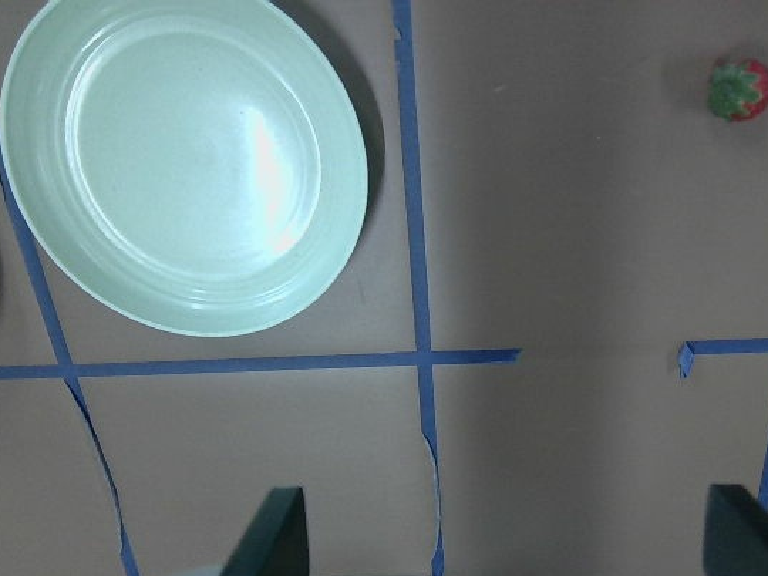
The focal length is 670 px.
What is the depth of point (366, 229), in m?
0.398
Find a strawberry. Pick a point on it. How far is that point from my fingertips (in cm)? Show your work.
Where the fingertips would meet: at (504, 500), depth ≈ 15.9 cm
Strawberry: at (740, 86), depth ≈ 33.5 cm
Forward = object depth - fingertip depth = 33.5 - 15.9 = 17.6 cm
Right of the fingertips ≈ 13.2 cm
Down from the fingertips ≈ -16.6 cm
Total distance = √(forward² + right² + down²) = √(17.6² + 13.2² + (-16.6)²) = 27.6 cm
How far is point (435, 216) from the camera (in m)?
0.394
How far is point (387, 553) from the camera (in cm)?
50.6
